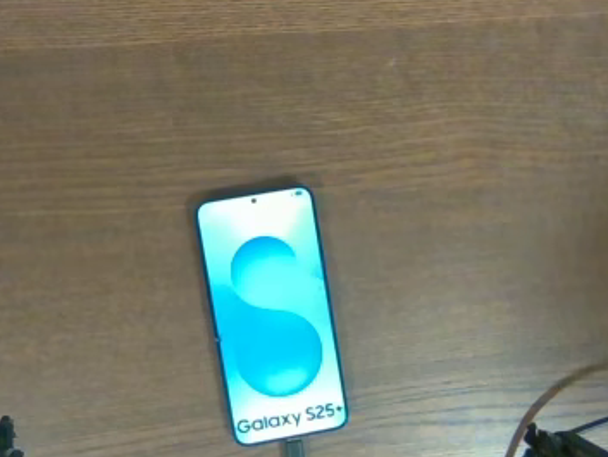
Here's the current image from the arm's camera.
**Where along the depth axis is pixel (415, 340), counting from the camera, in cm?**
~37.4 cm

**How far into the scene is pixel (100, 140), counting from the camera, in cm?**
~35.0 cm

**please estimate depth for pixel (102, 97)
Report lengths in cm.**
~35.0 cm

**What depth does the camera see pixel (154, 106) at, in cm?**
~35.4 cm

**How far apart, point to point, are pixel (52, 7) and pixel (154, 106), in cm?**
~8.6 cm

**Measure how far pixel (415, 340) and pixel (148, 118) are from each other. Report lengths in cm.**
~22.6 cm

